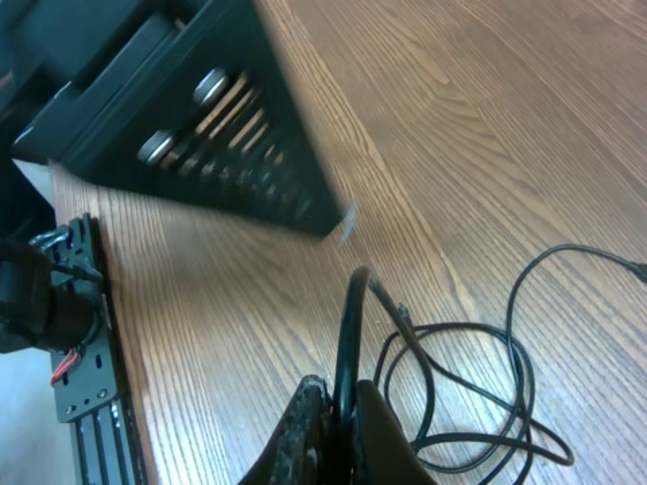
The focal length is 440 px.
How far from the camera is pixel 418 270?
0.453 m

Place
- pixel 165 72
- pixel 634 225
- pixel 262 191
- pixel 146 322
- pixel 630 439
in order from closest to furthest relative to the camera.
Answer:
pixel 165 72, pixel 262 191, pixel 630 439, pixel 634 225, pixel 146 322

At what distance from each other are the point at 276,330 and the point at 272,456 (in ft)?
1.358

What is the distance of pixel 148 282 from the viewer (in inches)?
21.15

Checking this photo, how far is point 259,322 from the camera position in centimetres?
47.9

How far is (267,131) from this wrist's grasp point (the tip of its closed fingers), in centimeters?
7.7

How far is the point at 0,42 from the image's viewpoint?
0.107 meters

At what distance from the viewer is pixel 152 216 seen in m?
0.577

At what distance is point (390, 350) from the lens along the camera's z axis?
16.90 inches

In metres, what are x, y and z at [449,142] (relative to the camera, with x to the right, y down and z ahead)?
(0.148, -0.118, 0.504)

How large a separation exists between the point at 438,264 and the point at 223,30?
38.0 centimetres

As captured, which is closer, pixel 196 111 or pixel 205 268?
pixel 196 111

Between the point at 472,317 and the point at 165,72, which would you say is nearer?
the point at 165,72

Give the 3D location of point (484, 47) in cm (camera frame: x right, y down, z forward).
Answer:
(20.7, -25.0, 54.5)

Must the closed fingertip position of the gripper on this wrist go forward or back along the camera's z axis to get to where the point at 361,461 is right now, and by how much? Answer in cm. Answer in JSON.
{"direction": "back", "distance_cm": 3.3}

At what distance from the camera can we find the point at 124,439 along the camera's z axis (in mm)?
448

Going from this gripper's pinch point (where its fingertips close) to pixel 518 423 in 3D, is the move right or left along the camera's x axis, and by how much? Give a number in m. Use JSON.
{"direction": "right", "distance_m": 0.166}

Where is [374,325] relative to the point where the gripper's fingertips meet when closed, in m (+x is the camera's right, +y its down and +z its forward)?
(0.046, 0.050, 0.349)

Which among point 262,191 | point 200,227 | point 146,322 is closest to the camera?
point 262,191

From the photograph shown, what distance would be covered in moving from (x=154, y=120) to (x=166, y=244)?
1.532 feet

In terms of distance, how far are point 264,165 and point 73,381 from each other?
18.29 inches

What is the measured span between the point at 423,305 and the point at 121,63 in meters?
0.379

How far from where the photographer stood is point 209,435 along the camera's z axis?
44.5 cm

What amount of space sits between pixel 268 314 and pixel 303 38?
0.408m

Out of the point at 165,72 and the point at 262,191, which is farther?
the point at 262,191

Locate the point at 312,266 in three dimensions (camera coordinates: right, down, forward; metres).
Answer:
(-0.012, 0.026, 0.488)

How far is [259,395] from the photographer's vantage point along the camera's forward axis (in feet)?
1.466
